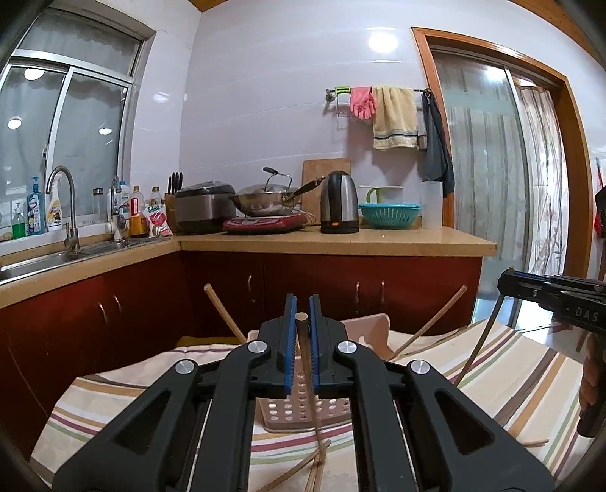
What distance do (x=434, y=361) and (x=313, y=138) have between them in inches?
46.47

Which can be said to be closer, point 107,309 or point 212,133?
point 107,309

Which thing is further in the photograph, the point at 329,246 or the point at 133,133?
the point at 133,133

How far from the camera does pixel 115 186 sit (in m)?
0.888

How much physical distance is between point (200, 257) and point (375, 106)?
1061 millimetres

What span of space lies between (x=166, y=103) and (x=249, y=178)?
0.909 m

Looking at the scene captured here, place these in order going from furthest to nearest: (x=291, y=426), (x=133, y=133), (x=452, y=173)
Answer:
(x=133, y=133) → (x=452, y=173) → (x=291, y=426)

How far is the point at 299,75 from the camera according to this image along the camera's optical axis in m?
1.139

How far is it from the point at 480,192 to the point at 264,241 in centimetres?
141.5

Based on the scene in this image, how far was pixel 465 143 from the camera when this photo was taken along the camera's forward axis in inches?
45.93

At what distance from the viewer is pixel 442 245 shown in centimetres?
58.2

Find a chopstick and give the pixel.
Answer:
(309, 382)

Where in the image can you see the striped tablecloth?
(504, 375)

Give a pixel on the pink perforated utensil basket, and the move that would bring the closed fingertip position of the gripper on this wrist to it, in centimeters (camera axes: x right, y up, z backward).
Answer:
(373,333), offset (9.7, -9.0, -16.9)

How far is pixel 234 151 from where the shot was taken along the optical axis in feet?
4.353

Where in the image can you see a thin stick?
[479, 346]

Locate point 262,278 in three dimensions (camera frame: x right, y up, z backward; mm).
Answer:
(-138, -113, -764)

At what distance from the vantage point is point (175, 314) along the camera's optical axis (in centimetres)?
79.4

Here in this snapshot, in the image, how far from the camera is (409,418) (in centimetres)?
5.1

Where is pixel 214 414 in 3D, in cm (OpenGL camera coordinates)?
(-2.2, -4.2, -4.3)

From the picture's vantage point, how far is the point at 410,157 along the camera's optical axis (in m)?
1.070
